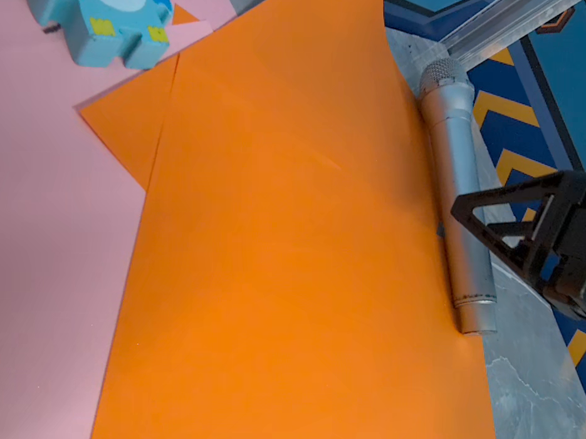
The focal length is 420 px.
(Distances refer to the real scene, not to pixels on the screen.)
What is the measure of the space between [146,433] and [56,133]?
0.107 meters

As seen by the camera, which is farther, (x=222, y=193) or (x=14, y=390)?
(x=222, y=193)

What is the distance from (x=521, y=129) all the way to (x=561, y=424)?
343mm

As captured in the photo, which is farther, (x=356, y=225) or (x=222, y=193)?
(x=356, y=225)

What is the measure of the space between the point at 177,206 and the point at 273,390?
88mm

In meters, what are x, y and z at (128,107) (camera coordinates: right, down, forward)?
(-0.070, -0.044, 0.183)

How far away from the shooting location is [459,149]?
0.362 m

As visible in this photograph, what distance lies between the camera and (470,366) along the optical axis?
0.317 metres

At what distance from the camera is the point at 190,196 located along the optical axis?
0.190 meters

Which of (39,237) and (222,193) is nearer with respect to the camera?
(39,237)

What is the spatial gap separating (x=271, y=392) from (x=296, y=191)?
4.14 inches

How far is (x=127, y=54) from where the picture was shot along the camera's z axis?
186 millimetres

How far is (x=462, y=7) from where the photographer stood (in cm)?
50.9

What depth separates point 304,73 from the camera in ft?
0.941

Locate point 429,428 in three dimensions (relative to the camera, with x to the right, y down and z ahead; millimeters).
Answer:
(85, 123, 256)

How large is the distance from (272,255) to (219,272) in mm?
35

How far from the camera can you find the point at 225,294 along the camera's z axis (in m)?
0.186

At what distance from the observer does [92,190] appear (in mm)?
160

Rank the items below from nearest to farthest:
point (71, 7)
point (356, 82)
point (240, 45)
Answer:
point (71, 7)
point (240, 45)
point (356, 82)

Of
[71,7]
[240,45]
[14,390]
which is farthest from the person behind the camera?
[240,45]

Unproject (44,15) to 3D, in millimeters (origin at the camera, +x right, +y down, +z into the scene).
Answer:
(-95, -73, 167)

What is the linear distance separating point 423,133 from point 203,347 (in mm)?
300

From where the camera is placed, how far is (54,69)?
16.7 centimetres
